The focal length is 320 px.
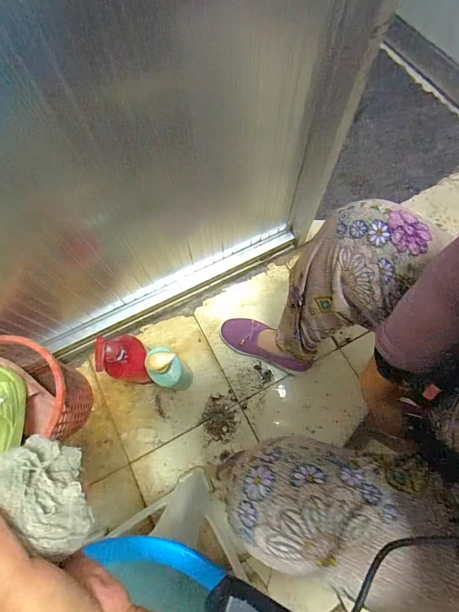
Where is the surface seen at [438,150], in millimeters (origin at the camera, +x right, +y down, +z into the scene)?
(654, -486, 1011)

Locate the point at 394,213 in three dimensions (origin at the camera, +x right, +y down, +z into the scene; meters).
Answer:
(0.215, -0.120, 0.420)

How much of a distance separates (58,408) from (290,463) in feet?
1.533

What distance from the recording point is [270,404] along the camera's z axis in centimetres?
81.8

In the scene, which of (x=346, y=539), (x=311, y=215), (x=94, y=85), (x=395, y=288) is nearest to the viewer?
(x=346, y=539)

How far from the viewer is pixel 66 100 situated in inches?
20.82

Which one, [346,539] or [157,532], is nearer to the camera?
[346,539]

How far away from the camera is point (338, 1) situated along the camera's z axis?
1.447 feet

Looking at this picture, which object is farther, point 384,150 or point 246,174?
point 384,150

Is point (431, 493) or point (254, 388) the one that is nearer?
point (431, 493)

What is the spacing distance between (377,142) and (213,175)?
619 mm

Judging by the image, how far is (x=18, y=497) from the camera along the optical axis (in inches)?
8.42

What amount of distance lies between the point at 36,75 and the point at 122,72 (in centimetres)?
12.2

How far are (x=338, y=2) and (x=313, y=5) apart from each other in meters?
0.033

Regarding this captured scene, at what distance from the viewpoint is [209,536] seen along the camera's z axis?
2.376 feet

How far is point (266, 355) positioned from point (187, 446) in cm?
29.7

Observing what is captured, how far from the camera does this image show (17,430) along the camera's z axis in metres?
0.586

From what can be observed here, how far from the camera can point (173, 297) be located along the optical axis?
857 mm

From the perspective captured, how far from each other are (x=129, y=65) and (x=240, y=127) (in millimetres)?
230

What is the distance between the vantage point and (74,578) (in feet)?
0.661

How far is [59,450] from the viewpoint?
0.881 ft

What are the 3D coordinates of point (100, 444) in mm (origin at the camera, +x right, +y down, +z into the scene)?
(-320, 345, 800)

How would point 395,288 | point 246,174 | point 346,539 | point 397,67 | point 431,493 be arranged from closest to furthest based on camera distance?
point 346,539, point 431,493, point 395,288, point 246,174, point 397,67
